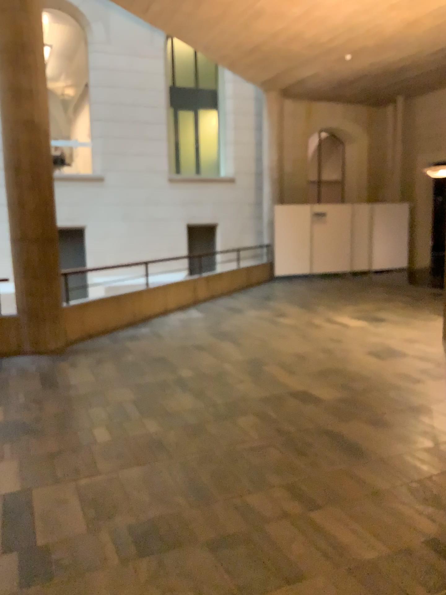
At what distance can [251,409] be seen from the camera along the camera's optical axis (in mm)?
4129

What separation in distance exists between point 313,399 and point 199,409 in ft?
3.20

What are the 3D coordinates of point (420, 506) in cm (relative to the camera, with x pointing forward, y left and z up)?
(268, -105, -112)

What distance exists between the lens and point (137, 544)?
2.44 meters

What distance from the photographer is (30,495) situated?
2910mm

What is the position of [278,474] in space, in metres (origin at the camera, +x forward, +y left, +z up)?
(3.08, -0.34, -1.09)

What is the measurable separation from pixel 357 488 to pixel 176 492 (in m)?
1.04

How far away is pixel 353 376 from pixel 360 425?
1.11 m

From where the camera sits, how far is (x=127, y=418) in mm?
3996

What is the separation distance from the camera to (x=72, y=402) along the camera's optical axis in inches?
172

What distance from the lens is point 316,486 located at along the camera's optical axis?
9.60ft

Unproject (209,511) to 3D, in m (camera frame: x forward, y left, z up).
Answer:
(2.70, 0.08, -1.16)

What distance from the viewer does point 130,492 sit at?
2906 mm

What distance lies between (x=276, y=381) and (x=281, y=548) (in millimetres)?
2427

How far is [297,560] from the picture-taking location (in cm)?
230

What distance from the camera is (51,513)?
2.72 meters
